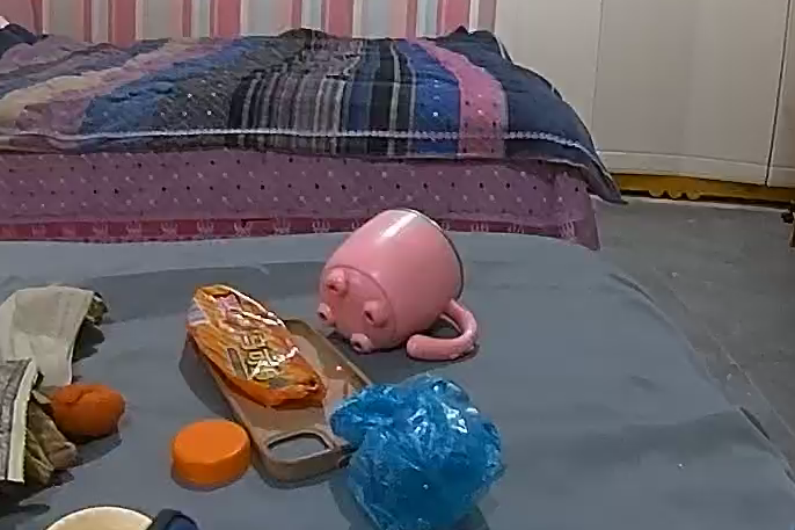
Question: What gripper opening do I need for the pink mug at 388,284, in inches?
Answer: 3.6

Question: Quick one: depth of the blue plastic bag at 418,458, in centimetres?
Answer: 27.3

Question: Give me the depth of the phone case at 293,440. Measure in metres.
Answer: 0.348

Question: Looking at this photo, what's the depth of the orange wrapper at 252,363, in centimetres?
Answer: 38.8

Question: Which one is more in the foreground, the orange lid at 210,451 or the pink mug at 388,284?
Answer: orange lid

